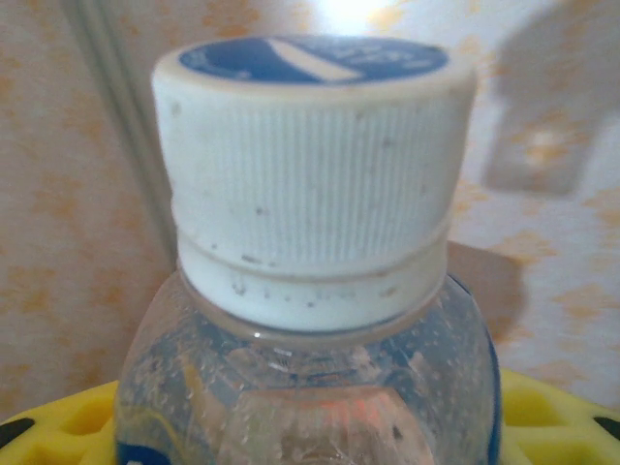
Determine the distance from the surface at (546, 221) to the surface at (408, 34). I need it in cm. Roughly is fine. 22
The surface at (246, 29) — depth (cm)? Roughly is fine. 36
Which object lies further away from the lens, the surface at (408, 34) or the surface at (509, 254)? surface at (509, 254)
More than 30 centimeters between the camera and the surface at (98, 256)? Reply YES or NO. YES.
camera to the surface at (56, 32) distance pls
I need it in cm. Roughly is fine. 37
